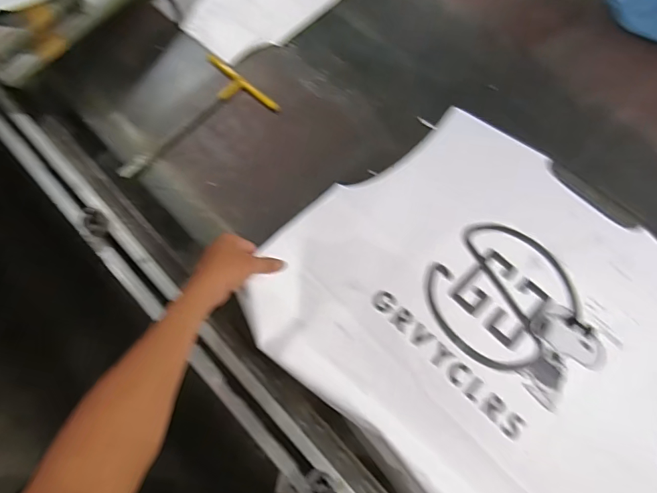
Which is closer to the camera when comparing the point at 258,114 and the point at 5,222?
the point at 258,114

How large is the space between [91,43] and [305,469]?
809 mm

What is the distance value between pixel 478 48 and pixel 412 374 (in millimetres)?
619

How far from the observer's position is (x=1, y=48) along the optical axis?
2.288 ft

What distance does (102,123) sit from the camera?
753 mm

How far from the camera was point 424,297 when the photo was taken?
68.8 cm

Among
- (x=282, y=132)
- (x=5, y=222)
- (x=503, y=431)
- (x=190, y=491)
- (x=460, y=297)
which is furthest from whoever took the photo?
(x=5, y=222)

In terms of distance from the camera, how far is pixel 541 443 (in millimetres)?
619

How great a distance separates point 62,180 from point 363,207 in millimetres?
499

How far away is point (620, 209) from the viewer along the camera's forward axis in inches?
29.46

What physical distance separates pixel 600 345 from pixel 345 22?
71.7cm

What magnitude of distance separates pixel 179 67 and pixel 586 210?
765 mm

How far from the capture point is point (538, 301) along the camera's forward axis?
686 millimetres

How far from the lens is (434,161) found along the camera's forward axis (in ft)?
2.48

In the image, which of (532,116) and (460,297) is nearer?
(460,297)

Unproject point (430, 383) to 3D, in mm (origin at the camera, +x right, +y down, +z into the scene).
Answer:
(142, 192, 637)

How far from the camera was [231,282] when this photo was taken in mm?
569

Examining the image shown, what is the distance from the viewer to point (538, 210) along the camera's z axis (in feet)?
2.40

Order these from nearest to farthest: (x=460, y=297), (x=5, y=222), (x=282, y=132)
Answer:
(x=460, y=297)
(x=282, y=132)
(x=5, y=222)

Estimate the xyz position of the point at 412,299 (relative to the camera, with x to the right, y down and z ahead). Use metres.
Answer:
(0.128, 0.080, 0.687)

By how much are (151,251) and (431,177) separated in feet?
1.55

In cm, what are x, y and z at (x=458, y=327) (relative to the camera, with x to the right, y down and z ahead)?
(19.3, 11.9, 67.3)

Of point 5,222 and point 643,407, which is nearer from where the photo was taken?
point 643,407
